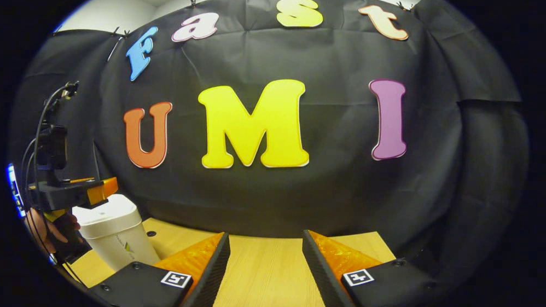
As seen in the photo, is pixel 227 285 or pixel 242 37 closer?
pixel 227 285

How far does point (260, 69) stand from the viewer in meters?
0.524

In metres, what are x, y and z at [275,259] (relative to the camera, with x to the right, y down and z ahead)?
(0.012, 0.405, 0.493)

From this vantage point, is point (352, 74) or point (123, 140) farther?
point (123, 140)

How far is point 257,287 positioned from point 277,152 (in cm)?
46.6

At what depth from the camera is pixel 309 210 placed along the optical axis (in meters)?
0.557

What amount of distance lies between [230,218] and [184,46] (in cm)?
81.8

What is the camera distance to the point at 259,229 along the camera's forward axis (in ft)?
1.993

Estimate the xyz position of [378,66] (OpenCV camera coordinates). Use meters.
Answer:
(0.387, -0.358, 0.474)

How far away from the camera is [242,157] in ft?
1.762

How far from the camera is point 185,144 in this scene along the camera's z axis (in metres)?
0.559

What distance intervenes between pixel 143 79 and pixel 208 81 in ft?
1.196

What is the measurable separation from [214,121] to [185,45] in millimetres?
439

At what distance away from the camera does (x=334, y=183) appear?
0.522 meters

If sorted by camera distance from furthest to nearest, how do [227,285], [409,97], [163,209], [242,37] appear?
[163,209] → [242,37] → [409,97] → [227,285]

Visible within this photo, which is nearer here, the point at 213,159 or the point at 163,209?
the point at 213,159

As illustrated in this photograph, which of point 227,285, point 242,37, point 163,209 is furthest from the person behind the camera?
point 163,209

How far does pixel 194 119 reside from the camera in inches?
21.62

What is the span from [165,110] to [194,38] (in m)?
0.382

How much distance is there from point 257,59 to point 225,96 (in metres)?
0.187

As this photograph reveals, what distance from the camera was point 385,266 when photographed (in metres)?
0.063

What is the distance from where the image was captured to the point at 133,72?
0.570m

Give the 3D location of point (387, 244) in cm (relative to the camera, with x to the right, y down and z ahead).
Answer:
(51.5, 45.3, 55.5)
